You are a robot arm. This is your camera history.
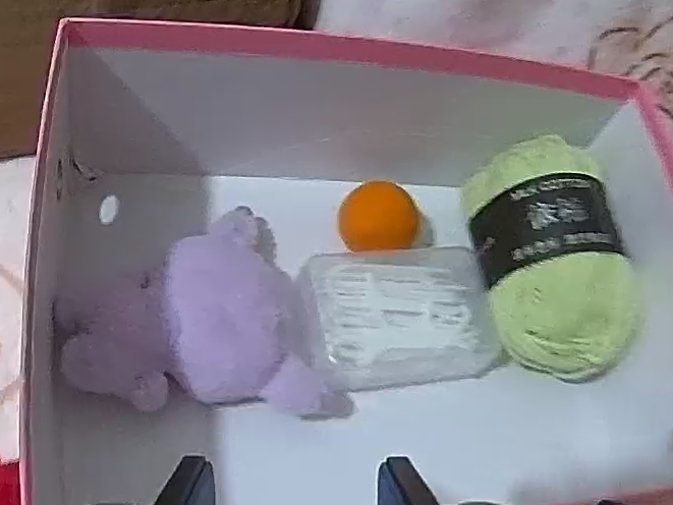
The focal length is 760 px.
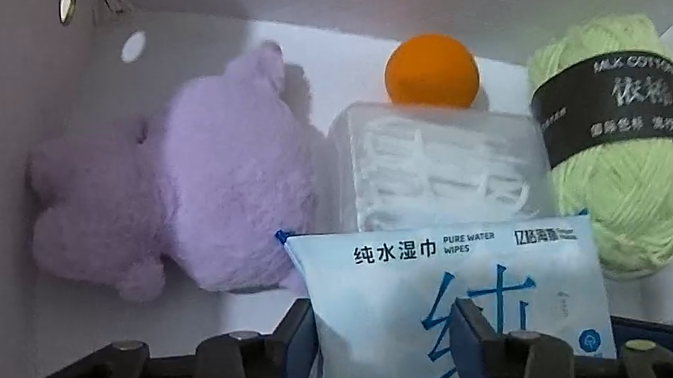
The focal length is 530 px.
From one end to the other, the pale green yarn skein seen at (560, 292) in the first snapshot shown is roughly 12.1 cm.
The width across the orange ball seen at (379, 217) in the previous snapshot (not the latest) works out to 4.2 cm.
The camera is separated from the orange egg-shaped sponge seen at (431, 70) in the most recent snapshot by 20.8 cm.
